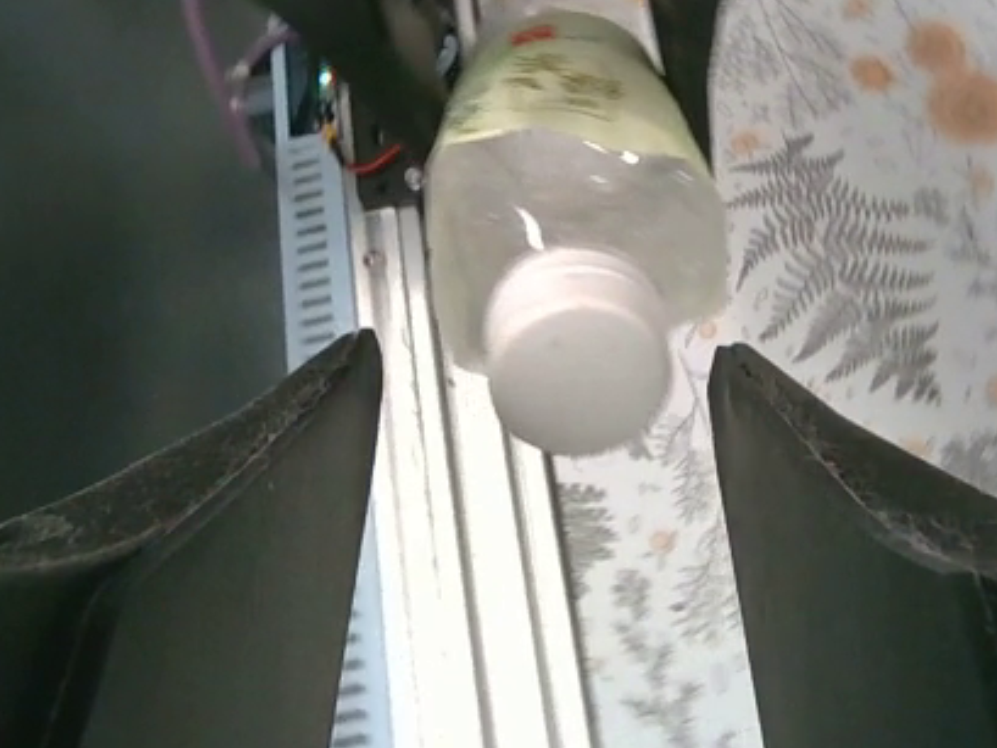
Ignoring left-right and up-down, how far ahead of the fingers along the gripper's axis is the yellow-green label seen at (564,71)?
Looks like 3.3in.
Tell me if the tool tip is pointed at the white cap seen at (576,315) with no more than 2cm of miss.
Yes
